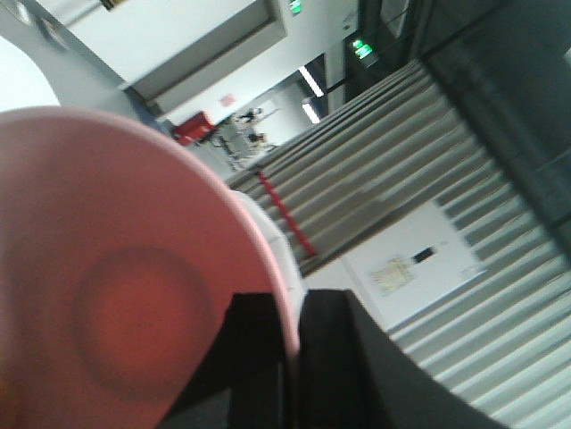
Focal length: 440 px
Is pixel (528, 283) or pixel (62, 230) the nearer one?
Pixel (62, 230).

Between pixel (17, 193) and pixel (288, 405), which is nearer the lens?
Pixel (288, 405).

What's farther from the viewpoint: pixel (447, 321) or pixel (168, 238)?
Pixel (447, 321).

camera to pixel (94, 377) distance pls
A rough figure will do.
Around 155 millimeters.

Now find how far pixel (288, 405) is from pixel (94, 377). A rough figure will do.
Around 99 millimeters.

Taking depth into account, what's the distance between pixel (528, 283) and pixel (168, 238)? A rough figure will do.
Around 3405 millimeters.

